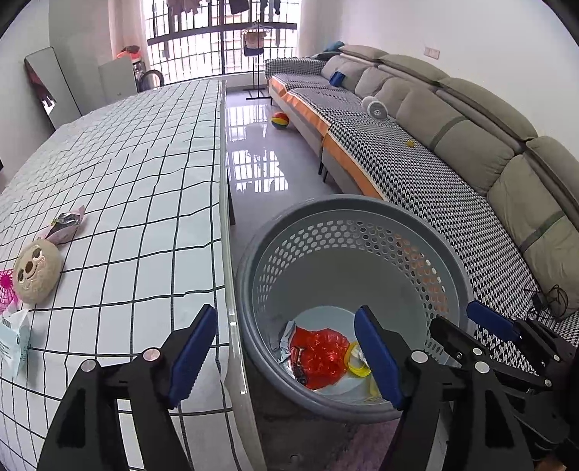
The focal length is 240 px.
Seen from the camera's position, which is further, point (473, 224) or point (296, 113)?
point (296, 113)

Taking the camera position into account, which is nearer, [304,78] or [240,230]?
[240,230]

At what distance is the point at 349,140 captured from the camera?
1.015 m

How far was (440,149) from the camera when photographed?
103.5cm

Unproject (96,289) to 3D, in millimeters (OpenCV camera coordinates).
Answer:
(-183, 48, 163)

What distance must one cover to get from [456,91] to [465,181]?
2.115 ft

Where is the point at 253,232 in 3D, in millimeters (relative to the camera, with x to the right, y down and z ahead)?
(-187, -15, 1215)

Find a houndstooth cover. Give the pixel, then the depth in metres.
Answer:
(421,155), 1.004 metres

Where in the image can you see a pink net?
(3, 290)

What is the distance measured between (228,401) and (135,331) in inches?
3.67

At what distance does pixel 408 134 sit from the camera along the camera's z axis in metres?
1.183

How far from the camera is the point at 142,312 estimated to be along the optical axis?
0.156 meters

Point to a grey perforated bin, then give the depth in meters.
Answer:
(446, 255), 0.248 meters

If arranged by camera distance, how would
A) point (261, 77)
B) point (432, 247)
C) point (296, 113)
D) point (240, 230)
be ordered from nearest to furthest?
point (432, 247) < point (240, 230) < point (296, 113) < point (261, 77)

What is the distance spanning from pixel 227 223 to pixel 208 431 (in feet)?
0.588

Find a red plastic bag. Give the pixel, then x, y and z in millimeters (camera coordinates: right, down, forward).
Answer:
[321,354], at (54, 198, 359)

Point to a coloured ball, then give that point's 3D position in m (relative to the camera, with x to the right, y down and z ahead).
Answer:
(280, 121), at (-0.080, -1.082, 2.047)

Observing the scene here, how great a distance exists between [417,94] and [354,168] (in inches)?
32.90

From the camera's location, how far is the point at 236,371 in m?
0.131

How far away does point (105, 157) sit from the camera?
32.9cm

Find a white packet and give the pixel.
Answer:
(11, 338)

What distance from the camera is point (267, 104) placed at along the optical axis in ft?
8.686

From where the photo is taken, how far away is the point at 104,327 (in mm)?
141
